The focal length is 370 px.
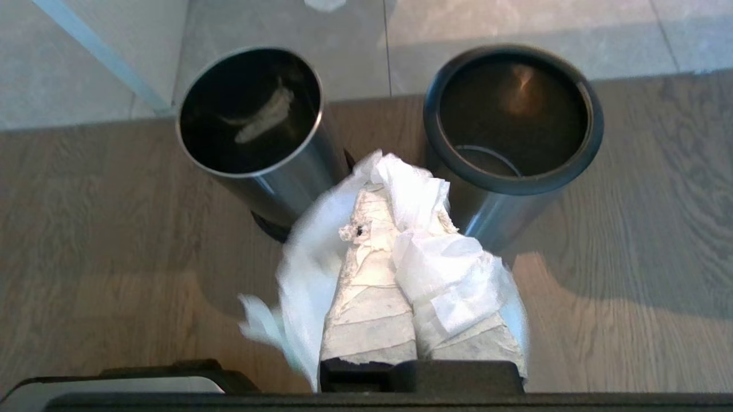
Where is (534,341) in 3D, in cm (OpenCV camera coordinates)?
(28.4, 22.7, 62.5)

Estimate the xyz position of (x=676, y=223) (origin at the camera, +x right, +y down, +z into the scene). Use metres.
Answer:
(0.570, 0.028, 0.674)

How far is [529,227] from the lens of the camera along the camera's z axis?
2.276 feet

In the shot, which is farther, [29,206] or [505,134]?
[29,206]

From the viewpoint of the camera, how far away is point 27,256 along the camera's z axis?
29.89 inches

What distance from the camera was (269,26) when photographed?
2.971ft

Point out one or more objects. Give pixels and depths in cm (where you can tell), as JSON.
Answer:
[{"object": "steel bin", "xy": [512, 114], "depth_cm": 51.8}, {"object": "trash bag", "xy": [440, 275]}]

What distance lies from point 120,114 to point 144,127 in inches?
3.03

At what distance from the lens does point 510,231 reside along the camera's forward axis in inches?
22.49

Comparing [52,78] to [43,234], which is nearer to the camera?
[43,234]

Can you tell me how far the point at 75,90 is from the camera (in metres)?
0.892

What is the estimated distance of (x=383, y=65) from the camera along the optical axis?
83.7 centimetres

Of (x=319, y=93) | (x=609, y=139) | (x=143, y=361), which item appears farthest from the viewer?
(x=609, y=139)

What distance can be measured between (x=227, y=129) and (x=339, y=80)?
0.345 metres

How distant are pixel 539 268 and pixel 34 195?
41.60 inches

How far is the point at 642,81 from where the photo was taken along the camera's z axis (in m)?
0.771

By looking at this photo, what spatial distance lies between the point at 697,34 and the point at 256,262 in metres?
1.055

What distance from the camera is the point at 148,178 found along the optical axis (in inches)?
31.27
